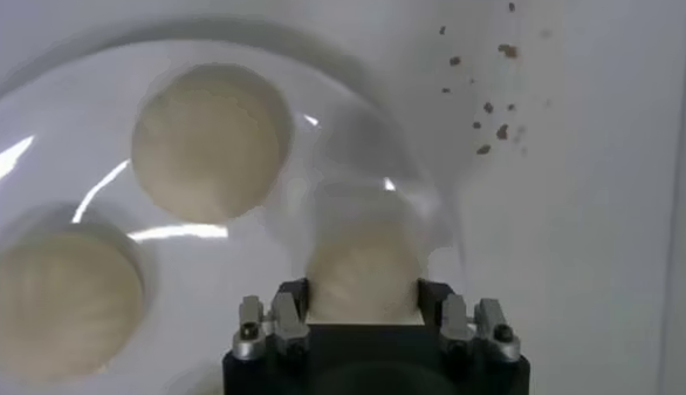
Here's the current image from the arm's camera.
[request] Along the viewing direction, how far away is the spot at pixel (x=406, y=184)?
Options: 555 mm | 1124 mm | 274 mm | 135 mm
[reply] 274 mm
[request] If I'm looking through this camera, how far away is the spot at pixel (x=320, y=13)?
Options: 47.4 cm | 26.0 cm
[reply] 26.0 cm
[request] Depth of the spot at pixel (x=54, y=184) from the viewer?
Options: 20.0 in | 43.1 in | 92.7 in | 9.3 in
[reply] 9.3 in
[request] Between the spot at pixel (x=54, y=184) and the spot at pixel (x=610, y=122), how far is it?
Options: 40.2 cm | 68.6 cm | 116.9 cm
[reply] 40.2 cm
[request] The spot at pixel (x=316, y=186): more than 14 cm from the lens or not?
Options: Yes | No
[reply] Yes
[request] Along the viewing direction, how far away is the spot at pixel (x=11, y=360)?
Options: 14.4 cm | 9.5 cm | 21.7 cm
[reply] 21.7 cm
